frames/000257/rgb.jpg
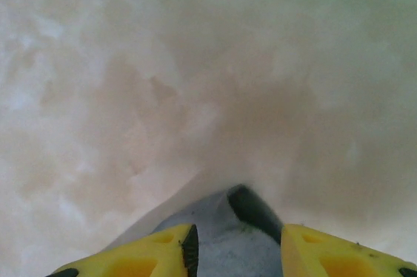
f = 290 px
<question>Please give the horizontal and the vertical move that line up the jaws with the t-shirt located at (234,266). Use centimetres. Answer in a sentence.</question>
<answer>Centering the claw on the t-shirt located at (234,266) means moving it 0 cm left and 2 cm down.</answer>
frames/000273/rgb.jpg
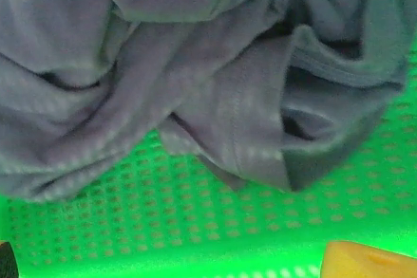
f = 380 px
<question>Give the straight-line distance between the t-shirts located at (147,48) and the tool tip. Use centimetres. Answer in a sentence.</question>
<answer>Measured at the fingertips, my distance to the t-shirts located at (147,48) is 12 cm.</answer>
